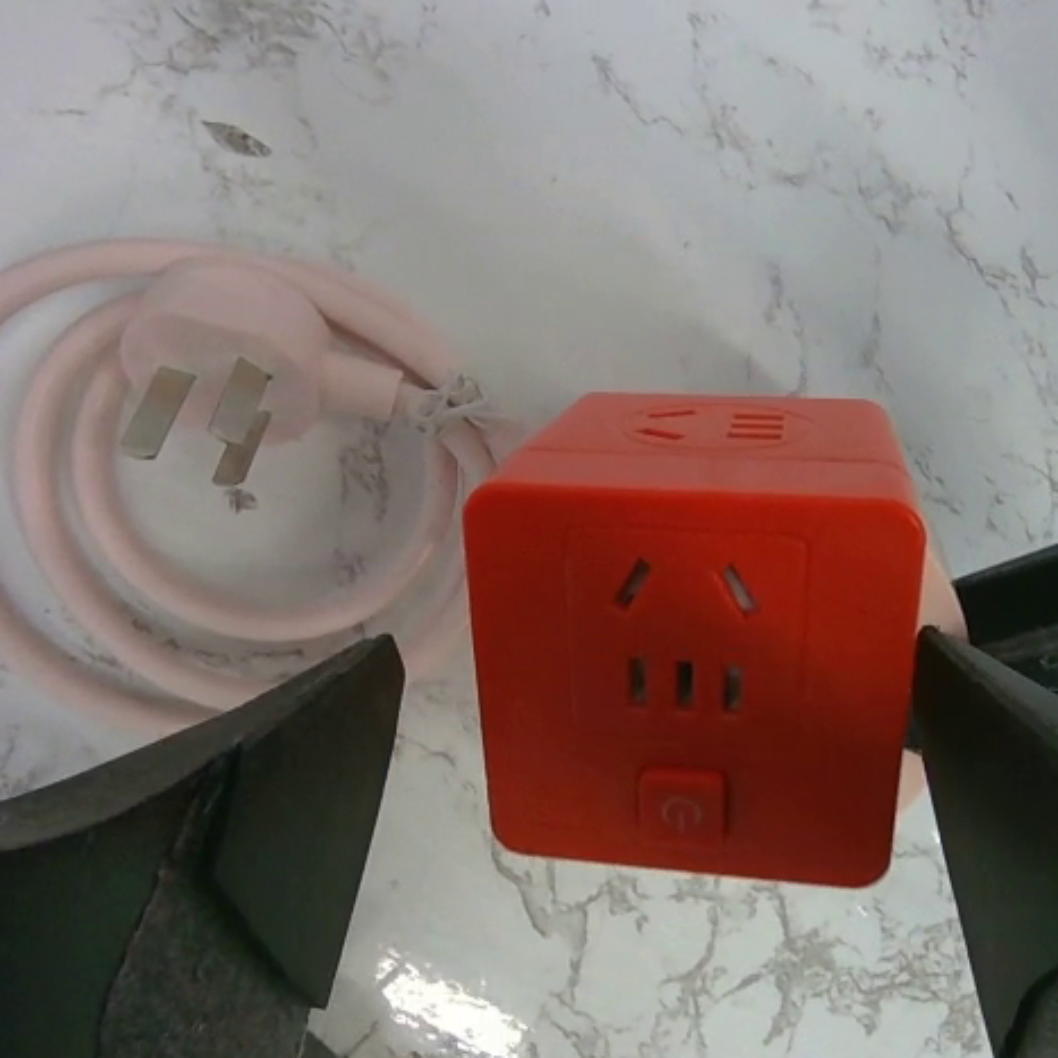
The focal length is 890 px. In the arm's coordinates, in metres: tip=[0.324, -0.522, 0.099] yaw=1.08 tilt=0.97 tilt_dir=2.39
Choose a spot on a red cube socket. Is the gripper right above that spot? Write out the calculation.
Red cube socket: pixel (698, 565)
Spot straight below the gripper: (653, 658)
Gap right in the image ≈ -0.008 m (measured parallel to the ground, though from here the point appears right of the landing spot)
Gap up in the image ≈ 0.015 m
Image right, in the arm's axes = (cos(yaw), sin(yaw)) = (cos(1.08), sin(1.08)) = (0.471, 0.882)
Image up, in the arm's axes = (-sin(yaw), cos(yaw)) = (-0.882, 0.471)
Move = gap right × image right + gap up × image up = -0.008 × (0.471, 0.882) + 0.015 × (-0.882, 0.471) = (-0.017, 0.000) m
Target = tip + move = (0.324, -0.522) + (-0.017, 0.000) = (0.307, -0.522) m
Length of the move = √((-0.017)² + 0.000²) = 0.017 m
Lined up (within 0.02 m)? 0.017 < 0.02, so yes
